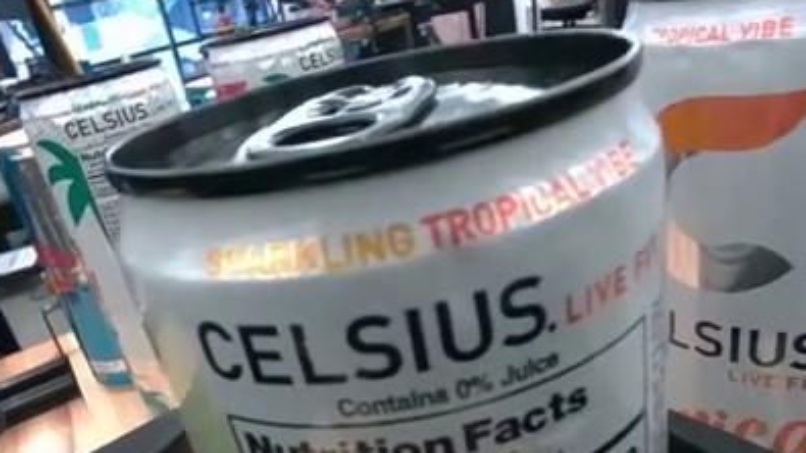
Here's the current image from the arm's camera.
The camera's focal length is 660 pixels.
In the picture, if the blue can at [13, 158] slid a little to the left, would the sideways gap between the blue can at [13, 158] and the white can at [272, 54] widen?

Yes.

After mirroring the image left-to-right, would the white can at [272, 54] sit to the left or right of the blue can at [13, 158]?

Left.

